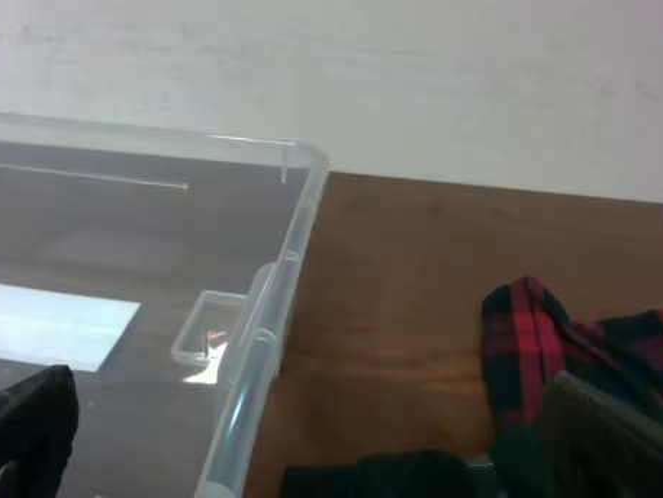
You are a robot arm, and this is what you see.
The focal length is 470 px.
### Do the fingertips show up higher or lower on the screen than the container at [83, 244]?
lower

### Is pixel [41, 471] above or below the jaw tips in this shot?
below

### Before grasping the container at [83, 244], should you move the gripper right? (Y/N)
N

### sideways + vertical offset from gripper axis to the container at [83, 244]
left by 18.6 cm, then down by 9.7 cm

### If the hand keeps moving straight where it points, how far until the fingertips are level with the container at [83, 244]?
27.7 cm

